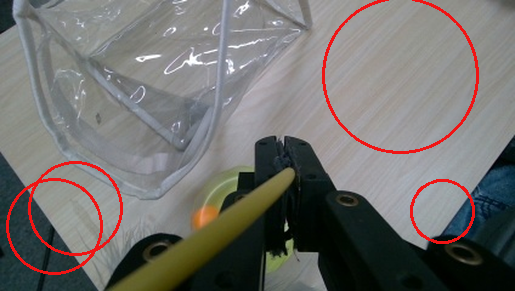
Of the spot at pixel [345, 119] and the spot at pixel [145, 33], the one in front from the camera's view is the spot at pixel [345, 119].
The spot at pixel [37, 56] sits 19cm from the camera.
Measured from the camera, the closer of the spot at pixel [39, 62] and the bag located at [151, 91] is the spot at pixel [39, 62].
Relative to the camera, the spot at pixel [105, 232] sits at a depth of 29cm.
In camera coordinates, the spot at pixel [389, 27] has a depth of 37cm.
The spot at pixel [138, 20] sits 39cm from the camera.
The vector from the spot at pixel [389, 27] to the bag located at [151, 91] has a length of 34cm.
